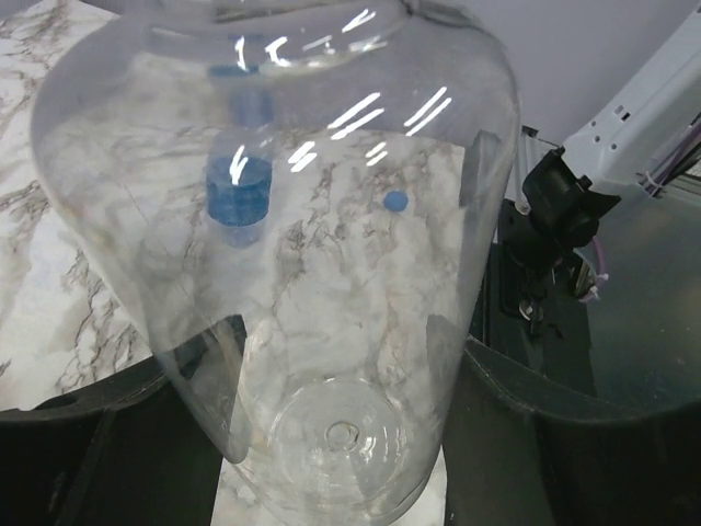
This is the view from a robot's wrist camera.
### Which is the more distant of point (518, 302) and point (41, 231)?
Point (518, 302)

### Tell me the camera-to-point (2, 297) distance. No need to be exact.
~37 cm

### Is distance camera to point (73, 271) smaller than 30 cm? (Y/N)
N

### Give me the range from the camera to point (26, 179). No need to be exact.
~45 cm

